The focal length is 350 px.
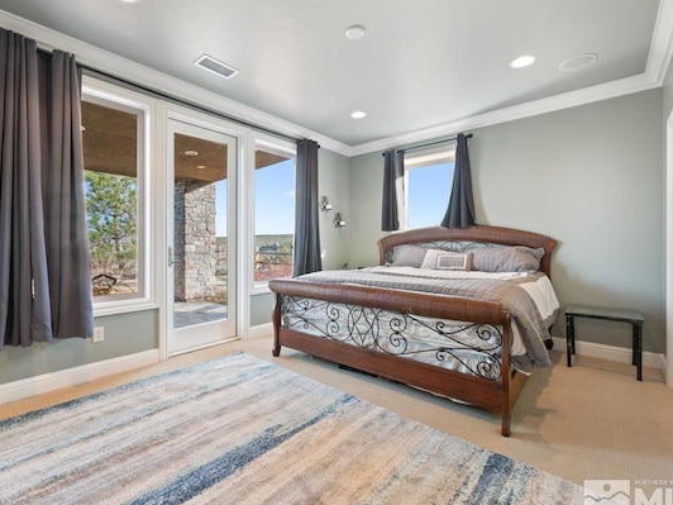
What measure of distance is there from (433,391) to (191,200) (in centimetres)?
280

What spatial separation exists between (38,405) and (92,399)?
13.0 inches

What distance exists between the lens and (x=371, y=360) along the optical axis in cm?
270

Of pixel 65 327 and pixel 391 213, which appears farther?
pixel 391 213

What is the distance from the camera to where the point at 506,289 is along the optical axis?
239 cm

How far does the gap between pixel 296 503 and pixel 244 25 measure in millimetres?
2796

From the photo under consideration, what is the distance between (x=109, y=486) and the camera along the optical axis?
4.94 ft

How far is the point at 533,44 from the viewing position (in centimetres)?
272

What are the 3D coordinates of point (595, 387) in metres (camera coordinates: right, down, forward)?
(1.94, 1.02, 2.82)

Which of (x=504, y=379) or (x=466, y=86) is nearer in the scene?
(x=504, y=379)

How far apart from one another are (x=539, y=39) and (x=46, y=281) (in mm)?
3894

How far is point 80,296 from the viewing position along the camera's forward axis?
2.44m

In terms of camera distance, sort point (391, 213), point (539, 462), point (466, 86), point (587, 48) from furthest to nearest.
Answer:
point (391, 213)
point (466, 86)
point (587, 48)
point (539, 462)

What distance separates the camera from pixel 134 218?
9.90 feet

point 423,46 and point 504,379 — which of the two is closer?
point 504,379

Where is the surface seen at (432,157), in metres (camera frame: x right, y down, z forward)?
(1.23, -1.25, 4.69)

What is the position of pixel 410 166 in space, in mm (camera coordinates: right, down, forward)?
(1001, -1189, 4904)

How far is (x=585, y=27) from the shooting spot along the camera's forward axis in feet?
8.28

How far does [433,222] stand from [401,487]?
11.4ft

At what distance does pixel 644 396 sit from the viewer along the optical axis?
8.79 feet

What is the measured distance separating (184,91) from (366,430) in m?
3.19

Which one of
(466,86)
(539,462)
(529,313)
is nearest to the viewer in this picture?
(539,462)

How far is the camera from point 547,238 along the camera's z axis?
149 inches
